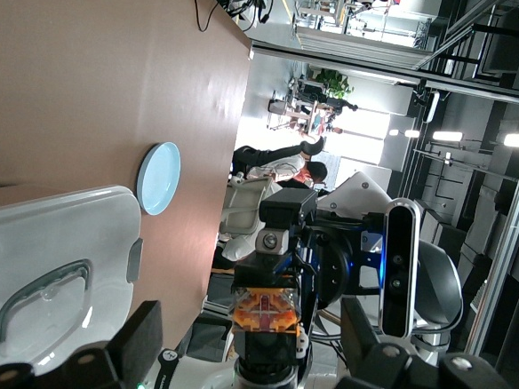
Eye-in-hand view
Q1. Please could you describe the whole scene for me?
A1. The view is turned on its side and shows a brown tabletop with a round, pale blue dish and a white tub on it. A robot with black and grey parts and a glossy dark panel stands beside the table. Behind it is a large, busy indoor space with people, chairs, a green plant and bright windows.

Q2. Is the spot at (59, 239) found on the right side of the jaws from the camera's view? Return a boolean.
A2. false

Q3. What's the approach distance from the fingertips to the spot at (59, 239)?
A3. 18.9 centimetres

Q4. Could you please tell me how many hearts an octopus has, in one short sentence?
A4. An octopus has three hearts.

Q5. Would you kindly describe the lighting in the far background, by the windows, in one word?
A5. Bright

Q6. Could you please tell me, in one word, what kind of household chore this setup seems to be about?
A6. Dishes

